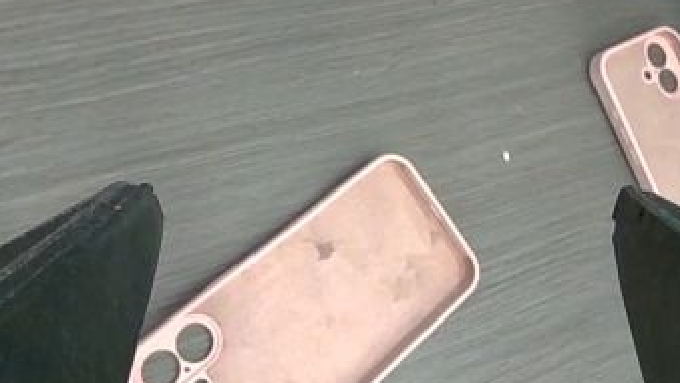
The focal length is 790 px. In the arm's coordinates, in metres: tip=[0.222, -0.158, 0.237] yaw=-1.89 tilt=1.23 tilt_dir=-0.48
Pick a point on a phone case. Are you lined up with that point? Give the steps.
Phone case: at (304, 325)
Spot straight below the gripper: (168, 296)
Offset right in the picture ≈ 0.061 m
Offset up in the picture ≈ -0.010 m
Picture right, in the arm's axes = (cos(yaw), sin(yaw)) = (cos(-1.89), sin(-1.89)) = (-0.314, -0.949)
Picture up, in the arm's axes = (-sin(yaw), cos(yaw)) = (0.949, -0.314)
Move = offset right × picture right + offset up × picture up = 0.061 × (-0.314, -0.949) + (-0.010) × (0.949, -0.314) = (-0.029, -0.055) m
Target = tip + move = (0.222, -0.158) + (-0.029, -0.055) = (0.193, -0.213) m
Distance to move = √((-0.029)² + (-0.055)²) = 0.062 m
Lined up (within 0.02 m)? 0.062 ≥ 0.02, so no
